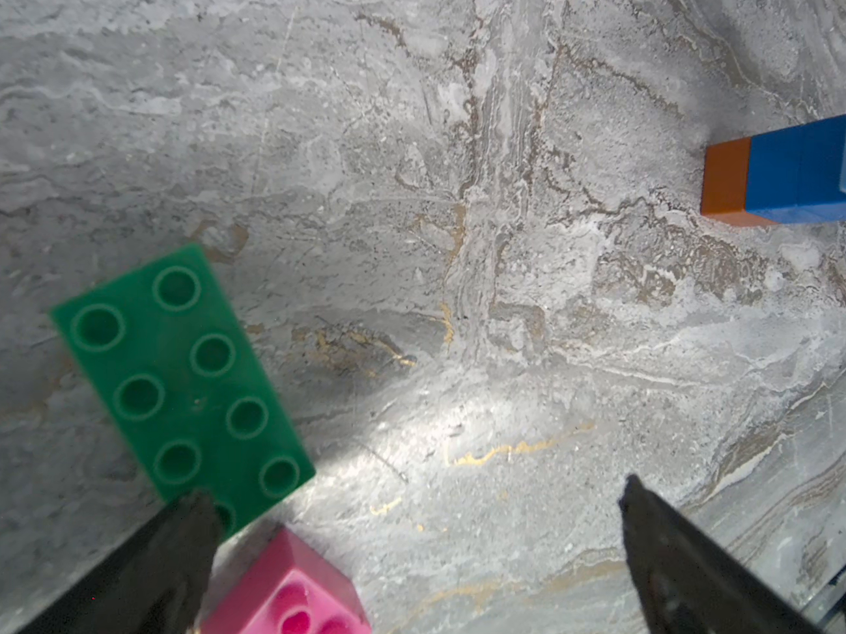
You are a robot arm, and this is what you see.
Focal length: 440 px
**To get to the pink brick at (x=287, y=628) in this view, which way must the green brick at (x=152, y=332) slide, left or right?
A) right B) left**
A) right

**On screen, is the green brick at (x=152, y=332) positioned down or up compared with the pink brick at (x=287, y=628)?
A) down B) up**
B) up

